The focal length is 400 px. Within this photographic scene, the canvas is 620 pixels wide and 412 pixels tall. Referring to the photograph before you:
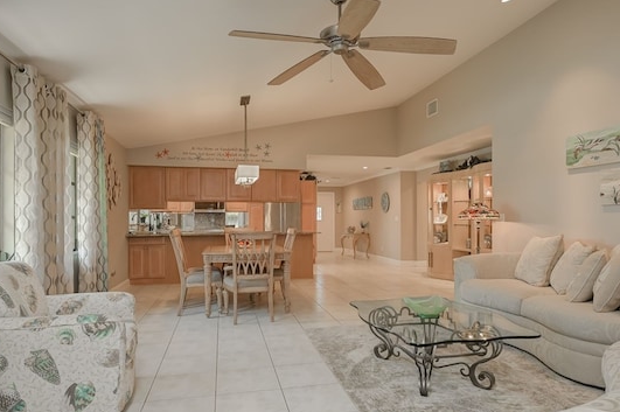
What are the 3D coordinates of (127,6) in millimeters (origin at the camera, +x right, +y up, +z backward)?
(-1185, 1301, -2639)

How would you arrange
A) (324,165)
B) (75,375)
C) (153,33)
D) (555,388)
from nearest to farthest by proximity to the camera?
(75,375) → (555,388) → (153,33) → (324,165)

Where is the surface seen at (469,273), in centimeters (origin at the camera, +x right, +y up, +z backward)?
(167, -71, -409)

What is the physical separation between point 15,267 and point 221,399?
152 cm

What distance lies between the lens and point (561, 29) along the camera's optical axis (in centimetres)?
401

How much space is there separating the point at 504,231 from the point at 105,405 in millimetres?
4472

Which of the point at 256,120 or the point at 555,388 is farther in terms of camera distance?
the point at 256,120

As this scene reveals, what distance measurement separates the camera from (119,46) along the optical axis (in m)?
3.18

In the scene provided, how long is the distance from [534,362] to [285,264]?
2.79 metres

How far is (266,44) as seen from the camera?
12.0ft

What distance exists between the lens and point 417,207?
920 cm

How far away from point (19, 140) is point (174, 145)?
4.05m

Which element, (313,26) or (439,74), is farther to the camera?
(439,74)

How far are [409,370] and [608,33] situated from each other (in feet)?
11.3

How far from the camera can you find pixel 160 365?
3084 mm

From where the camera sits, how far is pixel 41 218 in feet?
10.7

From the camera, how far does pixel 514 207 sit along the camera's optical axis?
187 inches

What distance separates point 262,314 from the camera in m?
4.68

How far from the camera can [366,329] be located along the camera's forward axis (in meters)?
3.96

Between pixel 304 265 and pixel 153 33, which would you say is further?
pixel 304 265

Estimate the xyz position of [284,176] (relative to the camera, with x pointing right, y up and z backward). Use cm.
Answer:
(-48, 55, -761)

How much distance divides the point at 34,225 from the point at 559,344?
408 cm

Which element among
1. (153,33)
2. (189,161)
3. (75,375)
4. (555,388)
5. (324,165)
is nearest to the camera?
(75,375)
